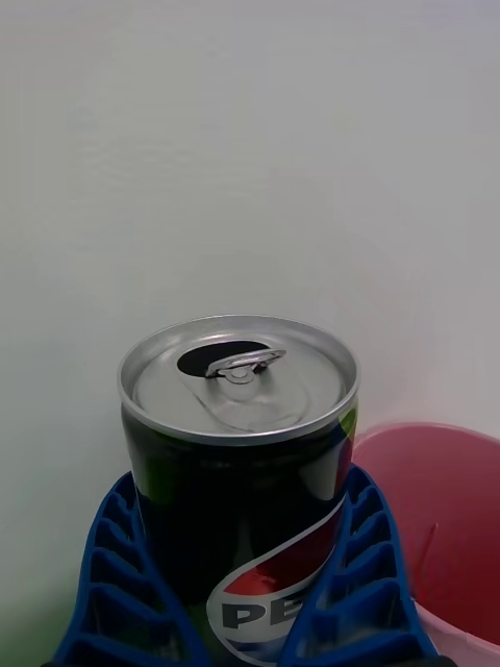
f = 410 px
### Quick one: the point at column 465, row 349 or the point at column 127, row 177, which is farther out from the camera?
It would be the point at column 465, row 349.

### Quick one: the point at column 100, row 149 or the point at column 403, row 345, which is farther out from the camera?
It would be the point at column 403, row 345.

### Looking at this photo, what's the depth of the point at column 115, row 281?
It's about 16.4 cm away.

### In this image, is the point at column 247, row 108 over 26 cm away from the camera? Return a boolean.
false

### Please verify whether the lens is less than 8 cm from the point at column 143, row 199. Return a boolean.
false

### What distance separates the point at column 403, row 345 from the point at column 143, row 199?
Straight line: 20.9 cm.

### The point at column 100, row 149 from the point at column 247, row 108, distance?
Somewhere around 6.1 cm.

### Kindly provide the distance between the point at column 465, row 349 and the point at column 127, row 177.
Just about 30.1 cm.

